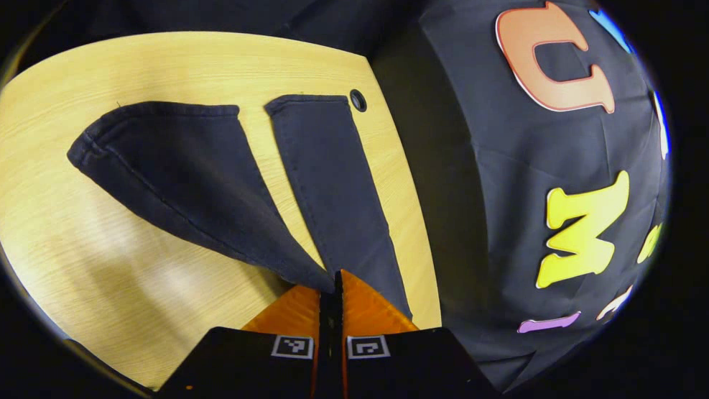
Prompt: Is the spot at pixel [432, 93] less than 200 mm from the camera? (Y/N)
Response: N

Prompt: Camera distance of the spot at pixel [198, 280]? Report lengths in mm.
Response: about 157 mm

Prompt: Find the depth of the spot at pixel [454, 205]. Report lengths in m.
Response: about 0.504 m

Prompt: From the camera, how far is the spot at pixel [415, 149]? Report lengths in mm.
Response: about 502 mm

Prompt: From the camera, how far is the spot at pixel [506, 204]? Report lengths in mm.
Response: about 432 mm

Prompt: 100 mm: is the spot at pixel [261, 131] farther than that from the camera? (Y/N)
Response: Y

